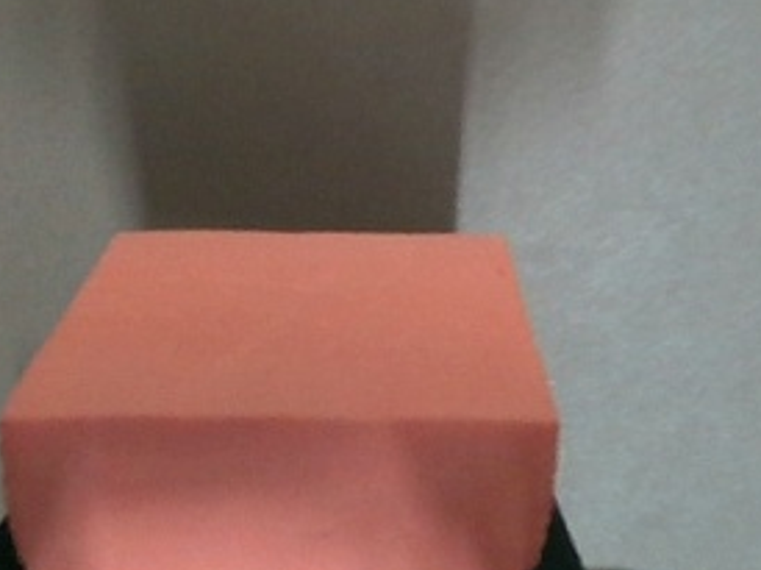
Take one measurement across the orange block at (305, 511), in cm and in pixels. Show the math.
Real size ≈ 6.0 cm
Edges: (9, 511), (548, 511)
Size in pixels = 548 − 9 = 539 px
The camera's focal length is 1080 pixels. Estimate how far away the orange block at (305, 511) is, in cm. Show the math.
Distance from the camera = focal length × real size / size in pixels = 1080 × 6.0 / 539 = 12.0 cm
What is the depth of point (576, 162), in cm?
21.2
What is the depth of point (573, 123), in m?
0.21
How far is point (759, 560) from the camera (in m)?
0.24
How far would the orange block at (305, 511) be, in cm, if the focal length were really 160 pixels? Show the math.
Distance from the camera = focal length × real size / size in pixels = 160 × 6.0 / 539 = 1.8 cm
